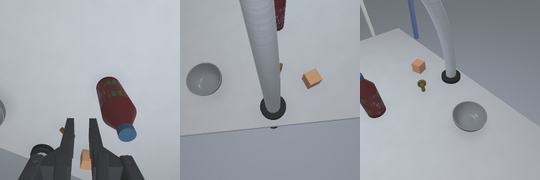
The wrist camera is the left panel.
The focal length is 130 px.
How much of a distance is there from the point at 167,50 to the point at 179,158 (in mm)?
429

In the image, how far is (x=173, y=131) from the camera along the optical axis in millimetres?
476

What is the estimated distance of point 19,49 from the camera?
0.33m

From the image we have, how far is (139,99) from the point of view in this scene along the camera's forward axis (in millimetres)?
413

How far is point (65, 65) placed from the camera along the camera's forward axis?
0.35 m

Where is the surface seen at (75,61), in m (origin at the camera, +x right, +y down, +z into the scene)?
(-0.040, -0.076, 0.352)

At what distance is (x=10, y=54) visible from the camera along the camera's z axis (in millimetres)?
333

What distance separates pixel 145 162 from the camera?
542mm

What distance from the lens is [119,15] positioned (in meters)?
0.31

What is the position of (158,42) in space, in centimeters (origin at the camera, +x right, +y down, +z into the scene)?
(16.8, -11.8, 34.3)

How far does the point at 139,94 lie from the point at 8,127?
0.44 metres

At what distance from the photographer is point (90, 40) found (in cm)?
33.1

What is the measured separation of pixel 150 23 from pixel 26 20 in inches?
11.47

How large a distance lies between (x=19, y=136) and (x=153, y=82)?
473 millimetres

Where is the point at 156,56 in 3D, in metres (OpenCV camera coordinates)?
(0.170, -0.087, 0.358)

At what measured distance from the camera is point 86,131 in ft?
1.51
